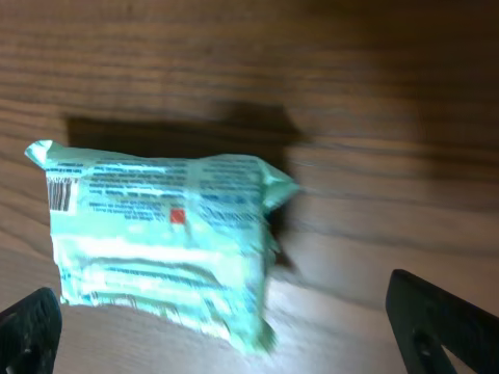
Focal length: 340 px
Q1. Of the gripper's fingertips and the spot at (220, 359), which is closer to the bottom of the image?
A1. the spot at (220, 359)

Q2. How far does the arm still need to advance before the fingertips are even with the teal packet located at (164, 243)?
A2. 32 mm

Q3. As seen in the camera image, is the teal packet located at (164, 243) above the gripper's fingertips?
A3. yes

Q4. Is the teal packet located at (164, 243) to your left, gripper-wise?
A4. yes

